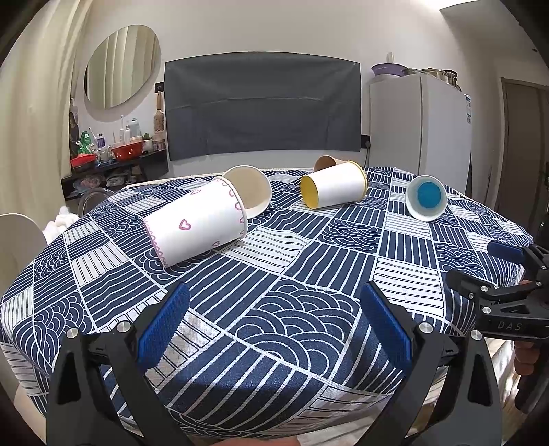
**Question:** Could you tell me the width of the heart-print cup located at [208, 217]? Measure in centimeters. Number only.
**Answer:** 5.7

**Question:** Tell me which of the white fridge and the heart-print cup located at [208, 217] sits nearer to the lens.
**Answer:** heart-print cup

